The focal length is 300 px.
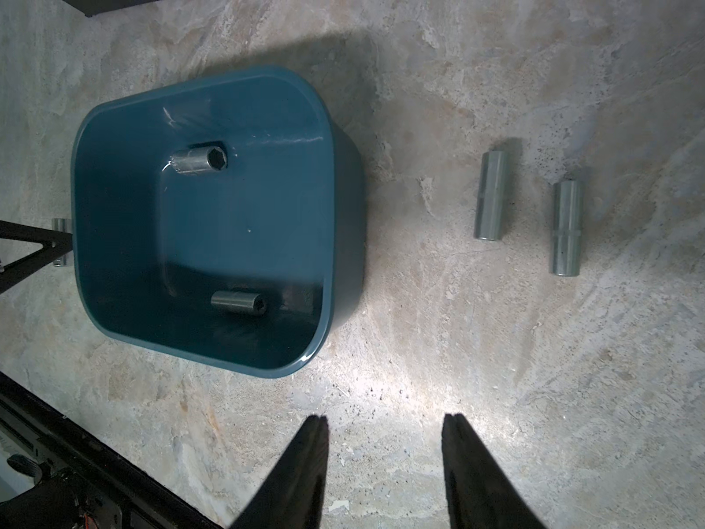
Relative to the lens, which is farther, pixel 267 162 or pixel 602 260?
pixel 267 162

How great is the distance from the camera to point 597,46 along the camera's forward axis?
144mm

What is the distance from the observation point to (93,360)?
0.38 m

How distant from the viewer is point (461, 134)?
0.18 meters

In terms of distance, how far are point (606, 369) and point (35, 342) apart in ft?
2.04

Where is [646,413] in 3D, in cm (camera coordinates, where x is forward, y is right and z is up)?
(14.4, 15.6, -7.4)

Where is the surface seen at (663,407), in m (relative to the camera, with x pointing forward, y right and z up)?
(0.140, 0.162, -0.070)

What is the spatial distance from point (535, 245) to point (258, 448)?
27.3cm

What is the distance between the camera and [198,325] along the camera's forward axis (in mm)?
246

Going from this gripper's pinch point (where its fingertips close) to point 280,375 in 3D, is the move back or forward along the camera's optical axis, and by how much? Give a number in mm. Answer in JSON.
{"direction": "forward", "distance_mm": 77}

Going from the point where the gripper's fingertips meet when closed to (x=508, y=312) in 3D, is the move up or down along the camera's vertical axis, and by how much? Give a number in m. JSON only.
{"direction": "up", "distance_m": 0.023}

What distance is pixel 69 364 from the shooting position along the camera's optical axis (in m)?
0.40

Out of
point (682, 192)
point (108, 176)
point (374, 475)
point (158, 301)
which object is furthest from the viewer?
point (158, 301)

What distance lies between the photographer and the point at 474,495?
6.9 centimetres

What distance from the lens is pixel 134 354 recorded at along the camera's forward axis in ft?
1.13

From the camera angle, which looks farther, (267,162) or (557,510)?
(267,162)

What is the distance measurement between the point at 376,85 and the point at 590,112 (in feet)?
0.42

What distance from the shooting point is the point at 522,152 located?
16.3 centimetres

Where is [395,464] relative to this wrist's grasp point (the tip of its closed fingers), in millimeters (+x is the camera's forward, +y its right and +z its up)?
(119, 23, -85)

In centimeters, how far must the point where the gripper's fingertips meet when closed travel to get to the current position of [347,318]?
12.1

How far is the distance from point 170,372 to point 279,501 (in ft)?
1.02

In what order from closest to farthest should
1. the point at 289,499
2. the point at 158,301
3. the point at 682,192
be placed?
1. the point at 289,499
2. the point at 682,192
3. the point at 158,301

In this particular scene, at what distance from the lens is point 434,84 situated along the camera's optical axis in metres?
0.18

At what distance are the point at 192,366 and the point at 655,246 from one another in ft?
1.19

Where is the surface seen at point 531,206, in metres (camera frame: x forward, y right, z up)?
(0.162, 0.104, 0.031)

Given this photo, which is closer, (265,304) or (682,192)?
(682,192)

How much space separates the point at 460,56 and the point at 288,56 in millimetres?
129
